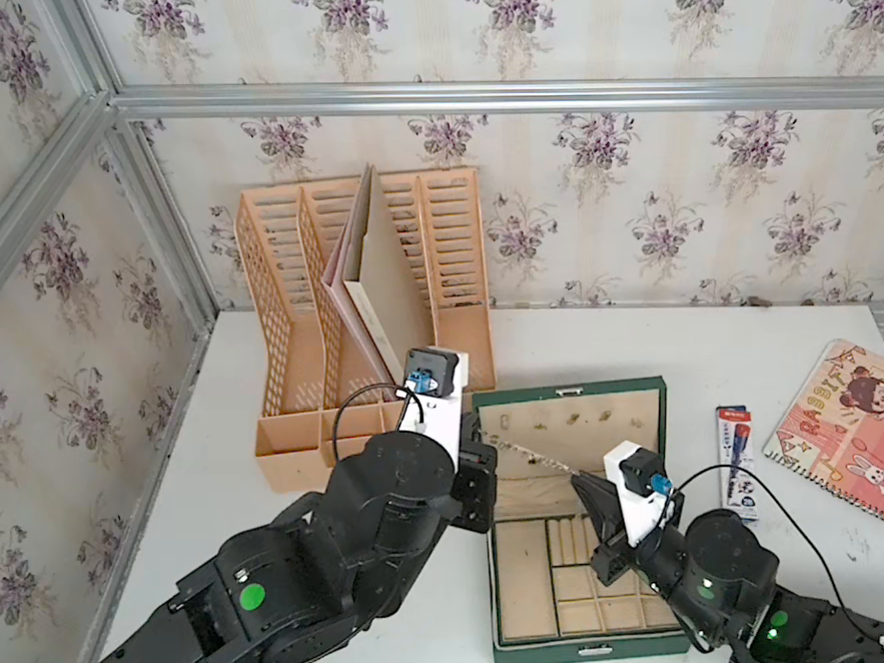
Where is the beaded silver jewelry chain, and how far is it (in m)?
(539, 434), 0.885 m
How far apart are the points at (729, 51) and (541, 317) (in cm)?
49.6
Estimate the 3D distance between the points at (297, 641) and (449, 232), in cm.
78.3
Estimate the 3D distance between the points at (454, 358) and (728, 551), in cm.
26.7
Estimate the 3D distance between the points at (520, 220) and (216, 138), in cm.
45.5
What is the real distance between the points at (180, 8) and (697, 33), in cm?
64.4
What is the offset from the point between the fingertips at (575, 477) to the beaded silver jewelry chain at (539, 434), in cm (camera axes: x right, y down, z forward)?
-3.6, -3.4, 13.2
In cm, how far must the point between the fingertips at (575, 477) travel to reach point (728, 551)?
20.8
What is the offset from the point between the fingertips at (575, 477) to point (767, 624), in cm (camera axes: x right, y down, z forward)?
15.7, 10.9, -12.6
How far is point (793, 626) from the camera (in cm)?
60.9
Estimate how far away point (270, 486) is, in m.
0.994
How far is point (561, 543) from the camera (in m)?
0.901
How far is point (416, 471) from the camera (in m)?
0.435
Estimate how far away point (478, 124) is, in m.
1.035
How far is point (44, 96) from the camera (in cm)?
86.0
